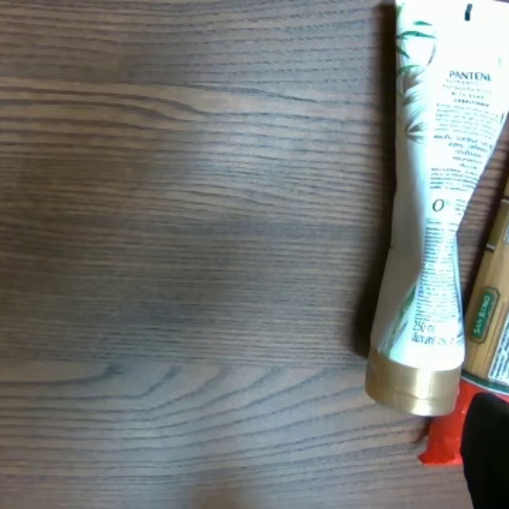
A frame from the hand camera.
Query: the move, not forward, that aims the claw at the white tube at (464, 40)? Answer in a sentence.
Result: You point straight at the white tube at (464, 40) after moving 4.9 inches right and 2.7 inches up.
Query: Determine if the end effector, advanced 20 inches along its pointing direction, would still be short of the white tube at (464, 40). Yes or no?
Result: No
